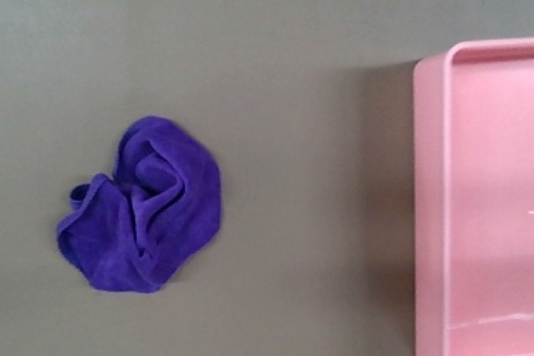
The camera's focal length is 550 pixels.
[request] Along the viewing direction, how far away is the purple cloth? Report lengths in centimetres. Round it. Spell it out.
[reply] Forty-six centimetres
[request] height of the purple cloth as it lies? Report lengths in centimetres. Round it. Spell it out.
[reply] Five centimetres
